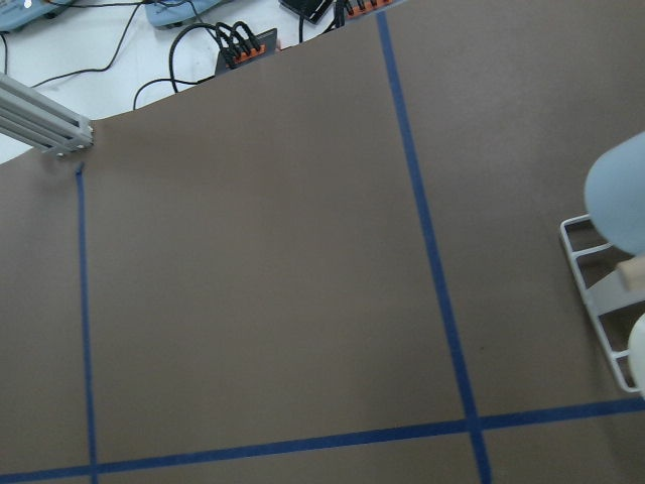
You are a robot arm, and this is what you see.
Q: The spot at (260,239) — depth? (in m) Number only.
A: 0.471
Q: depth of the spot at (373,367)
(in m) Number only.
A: 0.406
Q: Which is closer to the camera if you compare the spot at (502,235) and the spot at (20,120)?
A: spot at (502,235)
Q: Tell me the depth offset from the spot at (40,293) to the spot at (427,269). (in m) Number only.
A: -0.159
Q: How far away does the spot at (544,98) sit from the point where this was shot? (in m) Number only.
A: 0.400
